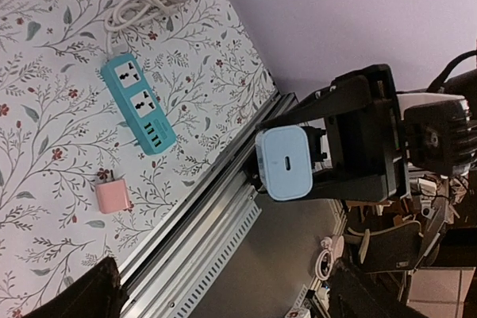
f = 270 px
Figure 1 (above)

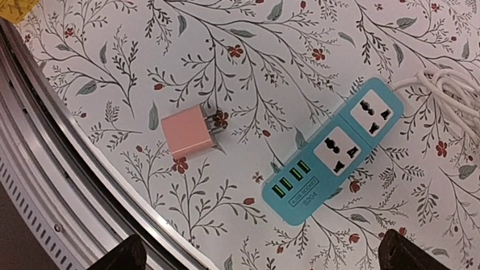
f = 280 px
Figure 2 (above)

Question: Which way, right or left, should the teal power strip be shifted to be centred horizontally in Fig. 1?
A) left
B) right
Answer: B

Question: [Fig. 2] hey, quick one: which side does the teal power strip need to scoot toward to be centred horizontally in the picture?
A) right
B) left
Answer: B

